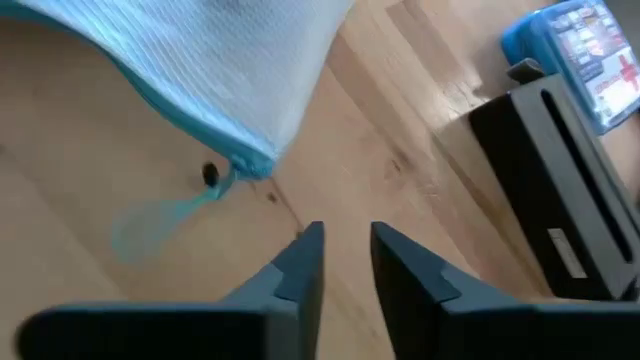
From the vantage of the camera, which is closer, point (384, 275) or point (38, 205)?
point (384, 275)

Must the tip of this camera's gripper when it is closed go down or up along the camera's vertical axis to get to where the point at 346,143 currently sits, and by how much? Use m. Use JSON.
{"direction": "up", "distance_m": 0.044}

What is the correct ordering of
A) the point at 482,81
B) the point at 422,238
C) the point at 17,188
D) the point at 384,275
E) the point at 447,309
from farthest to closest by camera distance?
the point at 482,81 → the point at 422,238 → the point at 17,188 → the point at 384,275 → the point at 447,309

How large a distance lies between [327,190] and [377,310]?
7.9 centimetres

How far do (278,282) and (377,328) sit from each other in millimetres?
153

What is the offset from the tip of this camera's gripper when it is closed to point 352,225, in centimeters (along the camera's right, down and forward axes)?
(1.0, 0.9, 9.5)

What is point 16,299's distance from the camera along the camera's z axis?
5.10 inches

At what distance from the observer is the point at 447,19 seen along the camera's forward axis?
0.997 ft

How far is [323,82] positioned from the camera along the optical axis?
22.3 cm

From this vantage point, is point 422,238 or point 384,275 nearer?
point 384,275

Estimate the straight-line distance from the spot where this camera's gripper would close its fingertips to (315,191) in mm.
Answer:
92

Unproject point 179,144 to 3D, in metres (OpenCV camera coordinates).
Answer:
(-0.074, -0.020, 0.172)

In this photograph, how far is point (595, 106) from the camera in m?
0.297

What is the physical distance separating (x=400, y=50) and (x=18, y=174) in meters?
0.256

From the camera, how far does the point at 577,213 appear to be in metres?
0.246

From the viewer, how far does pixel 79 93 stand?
0.517 ft

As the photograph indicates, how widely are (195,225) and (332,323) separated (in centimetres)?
9.3

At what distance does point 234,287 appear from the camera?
166 millimetres

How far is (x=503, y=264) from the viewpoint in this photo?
254 millimetres

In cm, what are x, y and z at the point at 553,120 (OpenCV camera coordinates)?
(19.8, -5.2, 27.2)

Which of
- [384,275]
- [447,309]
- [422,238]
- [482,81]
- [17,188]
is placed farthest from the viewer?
[482,81]

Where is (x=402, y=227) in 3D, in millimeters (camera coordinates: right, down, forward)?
(57, 31, 221)

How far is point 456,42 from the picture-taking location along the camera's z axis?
0.985ft

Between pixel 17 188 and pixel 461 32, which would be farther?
pixel 461 32

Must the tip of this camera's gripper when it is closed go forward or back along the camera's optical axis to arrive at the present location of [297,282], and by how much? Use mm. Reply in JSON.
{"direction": "back", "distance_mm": 45}

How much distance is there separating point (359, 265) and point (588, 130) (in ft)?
0.820
